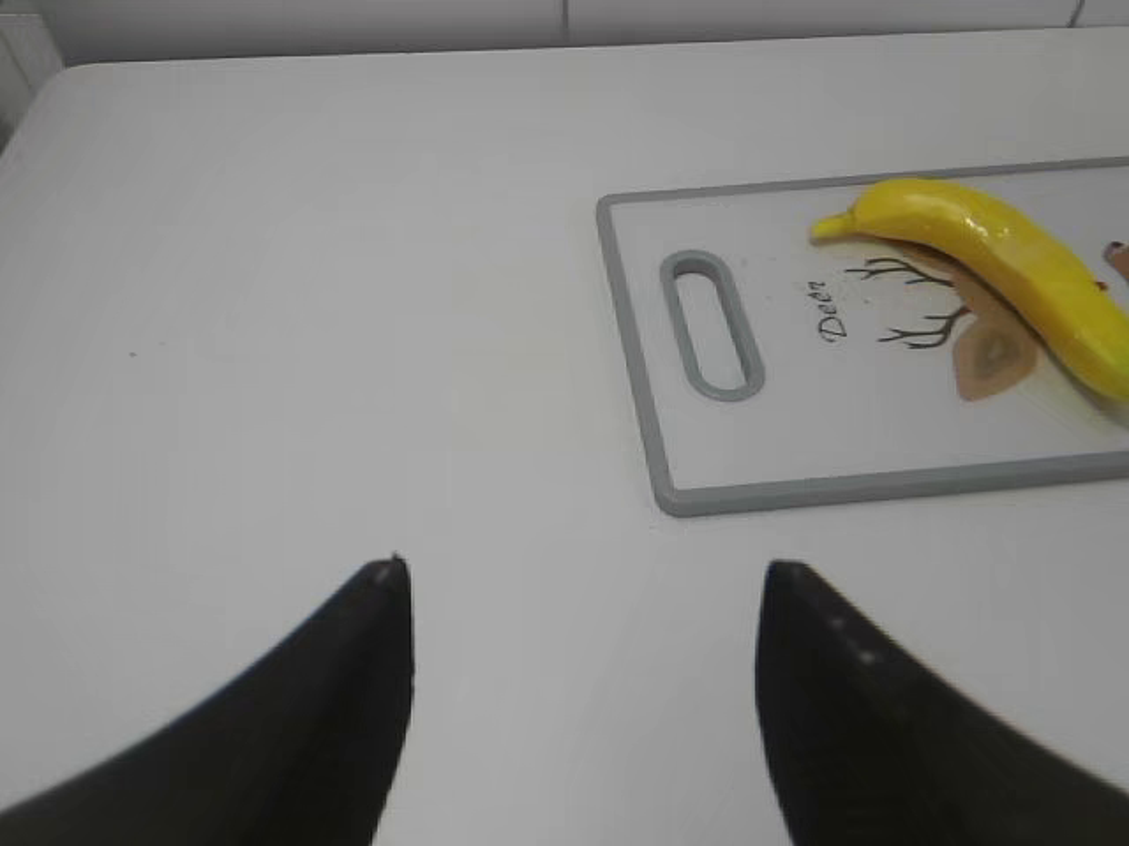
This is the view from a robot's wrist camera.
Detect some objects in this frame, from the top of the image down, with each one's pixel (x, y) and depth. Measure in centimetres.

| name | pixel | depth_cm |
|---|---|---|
| yellow banana | [1046, 282] | 43.9 |
| gray cutting board | [766, 365] | 44.2 |

